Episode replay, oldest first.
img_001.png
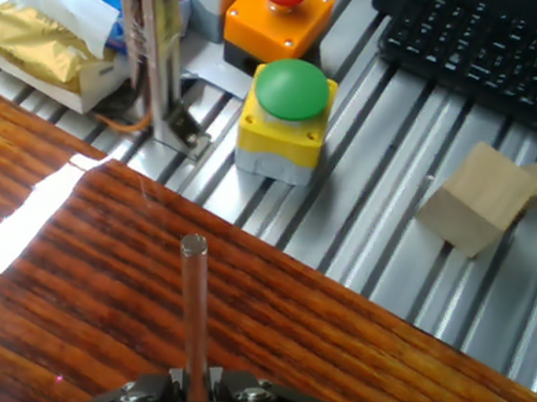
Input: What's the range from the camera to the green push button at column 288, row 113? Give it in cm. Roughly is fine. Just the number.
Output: 49
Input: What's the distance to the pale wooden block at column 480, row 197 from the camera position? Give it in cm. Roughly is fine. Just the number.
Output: 51
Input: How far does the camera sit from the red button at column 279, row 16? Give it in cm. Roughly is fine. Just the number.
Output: 56
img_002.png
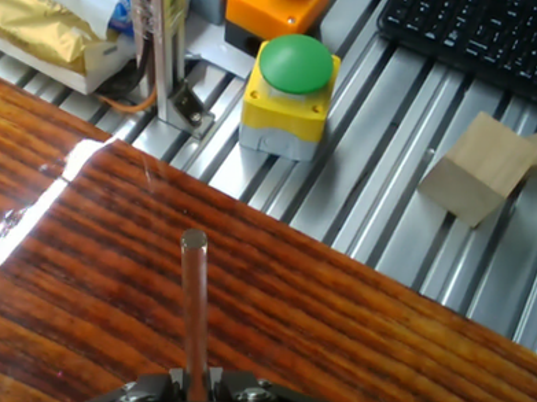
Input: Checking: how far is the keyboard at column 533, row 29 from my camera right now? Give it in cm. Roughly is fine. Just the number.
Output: 65
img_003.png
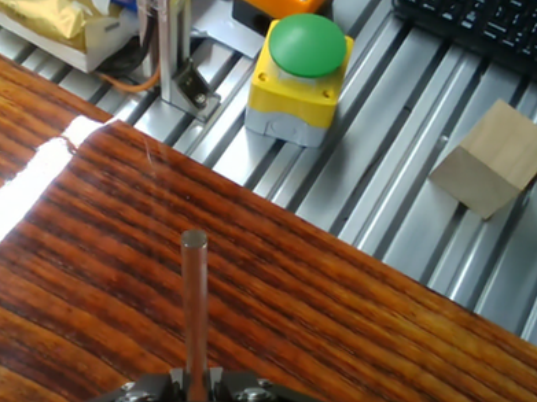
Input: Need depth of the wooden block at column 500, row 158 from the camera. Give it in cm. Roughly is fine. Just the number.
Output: 50
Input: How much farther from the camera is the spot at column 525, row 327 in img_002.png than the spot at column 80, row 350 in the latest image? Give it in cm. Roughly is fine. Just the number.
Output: 8
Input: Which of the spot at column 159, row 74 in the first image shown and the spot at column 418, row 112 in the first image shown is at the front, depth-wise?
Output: spot at column 159, row 74 in the first image shown
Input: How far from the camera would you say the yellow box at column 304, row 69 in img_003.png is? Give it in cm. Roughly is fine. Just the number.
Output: 48
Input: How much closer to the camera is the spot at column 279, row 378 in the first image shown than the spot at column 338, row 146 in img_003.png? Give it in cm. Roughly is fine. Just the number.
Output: 7
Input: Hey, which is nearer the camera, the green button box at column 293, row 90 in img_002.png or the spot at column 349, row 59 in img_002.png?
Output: green button box at column 293, row 90 in img_002.png
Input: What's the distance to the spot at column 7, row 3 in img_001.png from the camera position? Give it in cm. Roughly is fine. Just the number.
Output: 55
